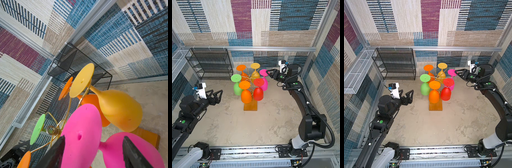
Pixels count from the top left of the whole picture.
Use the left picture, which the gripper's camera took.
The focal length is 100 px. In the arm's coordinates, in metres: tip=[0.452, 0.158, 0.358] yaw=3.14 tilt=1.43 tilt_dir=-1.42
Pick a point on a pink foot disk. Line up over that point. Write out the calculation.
Pink foot disk: pixel (82, 120)
Spot straight below the gripper: (97, 144)
Error right in the image ≈ -0.018 m
Error up in the image ≈ 0.031 m
Image right, in the arm's axes = (cos(yaw), sin(yaw)) = (cos(3.14), sin(3.14)) = (-1.000, 0.002)
Image up, in the arm's axes = (-sin(yaw), cos(yaw)) = (-0.002, -1.000)
Move = error right × image right + error up × image up = -0.018 × (-1.000, 0.002) + 0.031 × (-0.002, -1.000) = (0.018, -0.031) m
Goal = tip + move = (0.452, 0.158) + (0.018, -0.031) = (0.470, 0.127) m
Distance to move = √(0.018² + (-0.031)²) = 0.036 m
Already lined up (within 0.02 m)? 0.036 ≥ 0.02, so no
